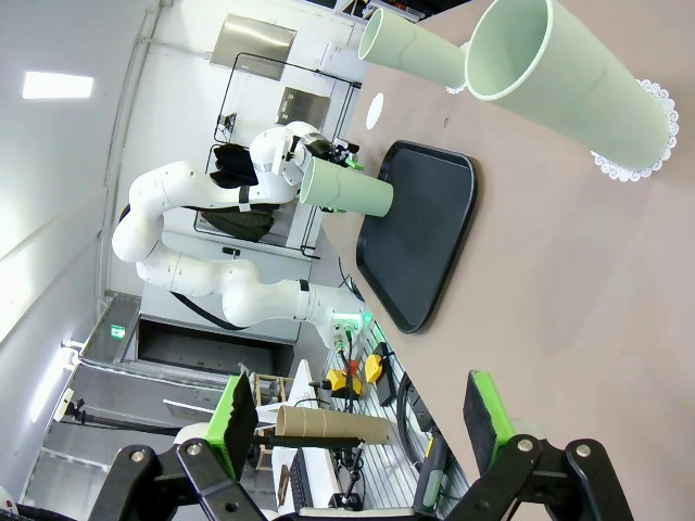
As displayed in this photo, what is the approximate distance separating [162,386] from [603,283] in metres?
3.918

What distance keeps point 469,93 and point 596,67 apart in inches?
14.57

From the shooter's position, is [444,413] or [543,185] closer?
[543,185]

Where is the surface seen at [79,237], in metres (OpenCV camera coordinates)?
(-2.505, -0.335, 3.035)

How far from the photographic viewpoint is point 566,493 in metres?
0.085

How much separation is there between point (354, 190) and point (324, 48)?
3.922 metres

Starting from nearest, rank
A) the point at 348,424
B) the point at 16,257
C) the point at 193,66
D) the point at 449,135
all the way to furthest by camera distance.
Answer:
the point at 449,135, the point at 348,424, the point at 16,257, the point at 193,66

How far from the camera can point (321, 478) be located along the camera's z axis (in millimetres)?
1014

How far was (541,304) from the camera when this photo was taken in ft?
1.128

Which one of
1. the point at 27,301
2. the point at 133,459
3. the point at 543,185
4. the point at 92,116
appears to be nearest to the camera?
the point at 133,459

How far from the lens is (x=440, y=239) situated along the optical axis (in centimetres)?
53.4

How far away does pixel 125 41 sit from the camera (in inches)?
111.79

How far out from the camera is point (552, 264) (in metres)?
0.339

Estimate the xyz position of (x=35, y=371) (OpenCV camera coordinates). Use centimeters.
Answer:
(-254.2, 79.6, 237.2)

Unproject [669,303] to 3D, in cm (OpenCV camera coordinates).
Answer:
(23.1, 2.2, 21.6)

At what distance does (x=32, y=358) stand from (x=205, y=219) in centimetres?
240.5

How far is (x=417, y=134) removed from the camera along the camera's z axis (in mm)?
666

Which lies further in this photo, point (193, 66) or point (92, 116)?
point (193, 66)

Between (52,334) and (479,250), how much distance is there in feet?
11.766

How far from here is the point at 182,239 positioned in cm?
423.3

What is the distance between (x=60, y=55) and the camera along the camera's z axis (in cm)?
186.7

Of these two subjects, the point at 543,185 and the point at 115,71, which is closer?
the point at 543,185

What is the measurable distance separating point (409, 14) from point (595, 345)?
3183 mm
